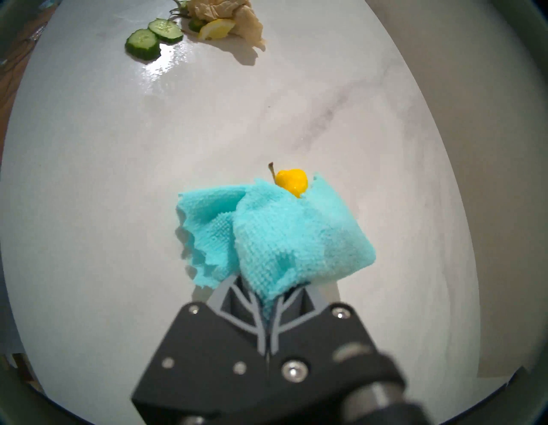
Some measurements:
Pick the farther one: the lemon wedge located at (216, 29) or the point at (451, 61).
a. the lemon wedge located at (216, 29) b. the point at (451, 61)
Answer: b. the point at (451, 61)
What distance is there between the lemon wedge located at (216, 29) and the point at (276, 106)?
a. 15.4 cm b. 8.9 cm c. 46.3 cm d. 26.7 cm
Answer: b. 8.9 cm
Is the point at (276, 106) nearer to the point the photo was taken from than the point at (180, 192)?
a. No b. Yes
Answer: a. No
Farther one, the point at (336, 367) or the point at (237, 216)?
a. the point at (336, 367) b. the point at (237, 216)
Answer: b. the point at (237, 216)
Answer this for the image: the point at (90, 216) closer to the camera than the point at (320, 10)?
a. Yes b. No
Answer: a. Yes
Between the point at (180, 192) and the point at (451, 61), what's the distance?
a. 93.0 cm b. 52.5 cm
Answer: a. 93.0 cm
